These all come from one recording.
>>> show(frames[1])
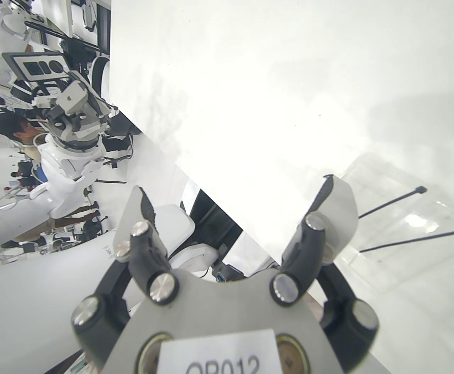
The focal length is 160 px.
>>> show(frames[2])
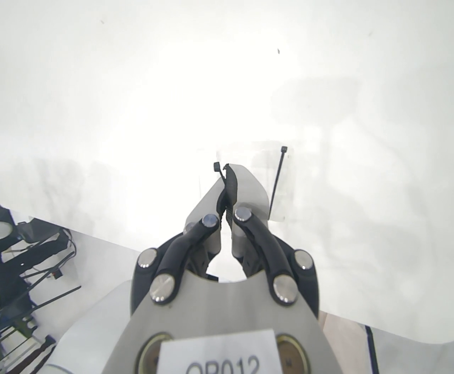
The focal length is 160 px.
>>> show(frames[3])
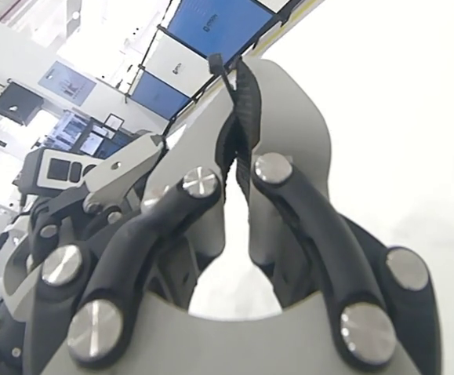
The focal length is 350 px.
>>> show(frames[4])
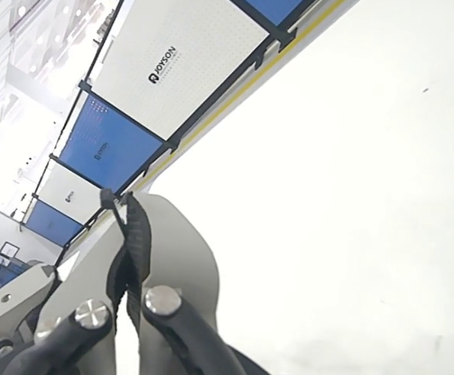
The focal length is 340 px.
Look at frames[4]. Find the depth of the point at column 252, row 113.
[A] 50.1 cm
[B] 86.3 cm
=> [A]
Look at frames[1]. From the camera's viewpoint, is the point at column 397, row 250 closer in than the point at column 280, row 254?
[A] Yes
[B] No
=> [A]
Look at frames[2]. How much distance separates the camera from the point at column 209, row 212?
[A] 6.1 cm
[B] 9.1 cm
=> [B]
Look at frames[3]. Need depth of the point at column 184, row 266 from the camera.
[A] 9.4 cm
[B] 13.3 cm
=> [A]
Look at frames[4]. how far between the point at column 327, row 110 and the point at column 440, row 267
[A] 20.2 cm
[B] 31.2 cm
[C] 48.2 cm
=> [A]
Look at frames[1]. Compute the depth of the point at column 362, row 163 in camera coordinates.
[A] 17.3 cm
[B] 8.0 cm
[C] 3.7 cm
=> [A]
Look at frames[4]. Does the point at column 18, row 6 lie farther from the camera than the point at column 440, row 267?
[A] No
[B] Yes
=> [B]
